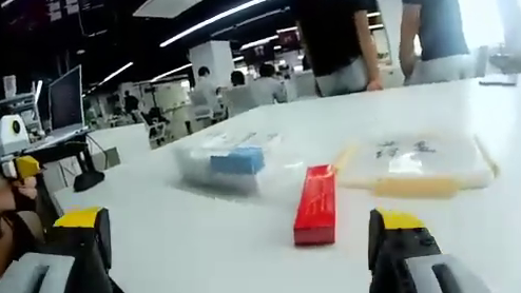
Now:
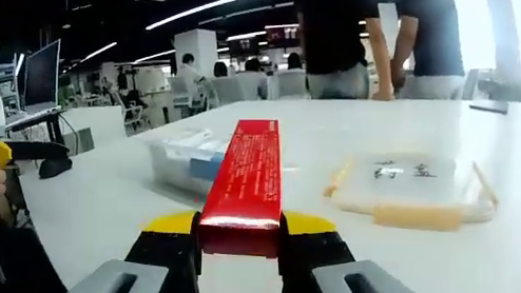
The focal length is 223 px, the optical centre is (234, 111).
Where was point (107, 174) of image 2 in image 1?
[138, 181]
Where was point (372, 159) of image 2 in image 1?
[375, 142]
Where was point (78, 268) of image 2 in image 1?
[116, 254]
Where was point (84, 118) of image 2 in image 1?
[110, 138]
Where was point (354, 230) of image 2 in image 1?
[356, 204]
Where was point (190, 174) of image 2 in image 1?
[211, 170]
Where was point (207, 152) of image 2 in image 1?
[225, 149]
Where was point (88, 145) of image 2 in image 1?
[115, 162]
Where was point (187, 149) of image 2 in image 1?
[207, 149]
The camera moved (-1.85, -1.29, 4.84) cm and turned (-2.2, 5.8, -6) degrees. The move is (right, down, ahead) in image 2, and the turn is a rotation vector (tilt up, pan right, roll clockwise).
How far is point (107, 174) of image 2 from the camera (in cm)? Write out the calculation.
Match in image 1: (138, 181)
Lens distortion: too large to triangulate
Depth ~ 38.9 cm
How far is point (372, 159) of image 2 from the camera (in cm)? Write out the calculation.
Match in image 1: (375, 142)
Lens distortion: too large to triangulate
Depth ~ 30.9 cm
